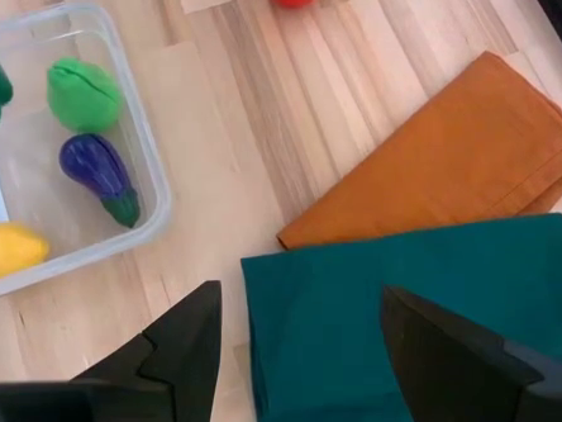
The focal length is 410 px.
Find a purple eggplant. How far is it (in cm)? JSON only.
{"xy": [91, 164], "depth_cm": 27.6}
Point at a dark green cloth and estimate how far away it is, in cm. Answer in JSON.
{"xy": [503, 270], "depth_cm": 28.1}
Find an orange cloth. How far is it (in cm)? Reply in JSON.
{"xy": [482, 160], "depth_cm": 30.9}
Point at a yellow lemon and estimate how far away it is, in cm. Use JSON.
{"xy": [4, 249], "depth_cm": 25.5}
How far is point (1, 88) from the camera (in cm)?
21.4
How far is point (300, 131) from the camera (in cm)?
32.3
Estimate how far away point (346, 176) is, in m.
0.31
